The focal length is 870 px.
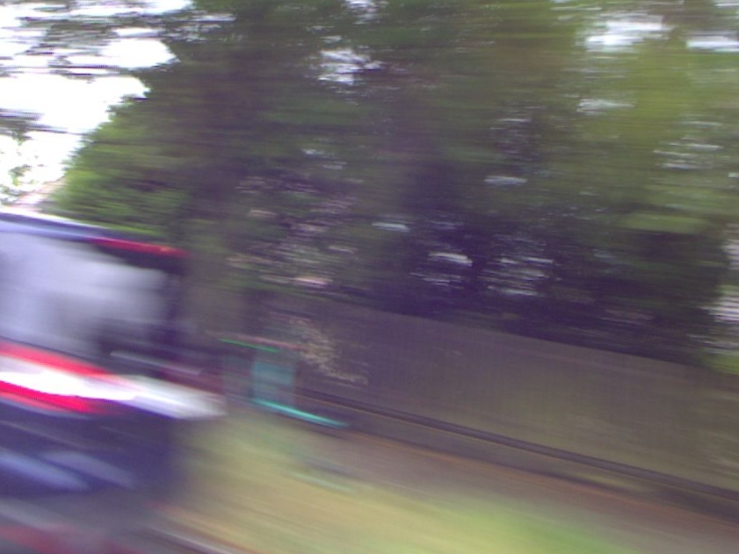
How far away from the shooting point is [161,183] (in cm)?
1146

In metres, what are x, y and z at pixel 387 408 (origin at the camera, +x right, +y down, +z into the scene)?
(0.16, 1.38, 9.60)

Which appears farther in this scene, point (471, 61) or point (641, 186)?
point (641, 186)

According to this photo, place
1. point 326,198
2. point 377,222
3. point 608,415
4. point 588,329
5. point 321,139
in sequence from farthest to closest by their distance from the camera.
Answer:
1. point 326,198
2. point 377,222
3. point 588,329
4. point 608,415
5. point 321,139

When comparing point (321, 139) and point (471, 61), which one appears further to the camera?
point (321, 139)

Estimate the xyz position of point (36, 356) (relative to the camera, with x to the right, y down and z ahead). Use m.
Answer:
(-1.34, 0.31, 3.37)

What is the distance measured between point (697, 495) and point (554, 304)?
11.1 ft

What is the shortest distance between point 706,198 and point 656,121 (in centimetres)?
122

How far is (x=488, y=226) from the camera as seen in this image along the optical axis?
9.21 metres

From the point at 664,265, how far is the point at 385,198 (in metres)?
2.78

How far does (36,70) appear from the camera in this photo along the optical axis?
6.44 metres

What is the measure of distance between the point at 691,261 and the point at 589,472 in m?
2.21

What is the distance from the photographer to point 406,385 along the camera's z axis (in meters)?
9.59

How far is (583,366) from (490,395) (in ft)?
5.76

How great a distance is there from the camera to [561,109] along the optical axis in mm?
8620

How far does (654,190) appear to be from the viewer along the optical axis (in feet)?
28.0

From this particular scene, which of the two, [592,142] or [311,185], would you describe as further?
[311,185]

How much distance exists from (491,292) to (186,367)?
6558mm

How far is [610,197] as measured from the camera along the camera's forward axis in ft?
29.7

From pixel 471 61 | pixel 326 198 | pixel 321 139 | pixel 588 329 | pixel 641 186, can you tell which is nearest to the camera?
pixel 471 61

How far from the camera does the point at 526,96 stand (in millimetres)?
8449

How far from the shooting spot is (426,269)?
37.2ft

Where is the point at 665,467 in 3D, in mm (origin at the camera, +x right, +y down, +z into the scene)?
(2721, 1704, 8537)
